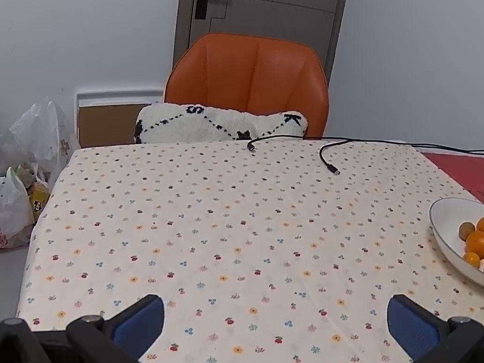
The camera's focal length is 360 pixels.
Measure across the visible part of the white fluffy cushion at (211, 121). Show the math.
Physical span ≈ 47.1 cm
Edges: (136, 123), (306, 120)
Span in pixels = sqrt((306 - 136)^2 + (123 - 120)^2) = 170 px
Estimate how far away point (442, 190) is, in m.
0.621
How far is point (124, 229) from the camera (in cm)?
38.4
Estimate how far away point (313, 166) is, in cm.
61.1
